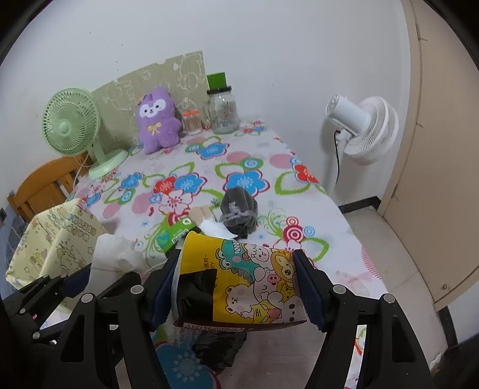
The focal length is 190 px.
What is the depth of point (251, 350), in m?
0.14
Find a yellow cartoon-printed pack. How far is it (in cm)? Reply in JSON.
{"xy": [228, 285], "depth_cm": 8.5}
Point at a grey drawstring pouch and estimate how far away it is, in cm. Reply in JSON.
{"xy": [238, 207], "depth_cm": 22.0}
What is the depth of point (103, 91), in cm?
44.2
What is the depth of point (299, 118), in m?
0.66
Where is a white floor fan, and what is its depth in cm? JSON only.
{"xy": [370, 124], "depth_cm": 47.5}
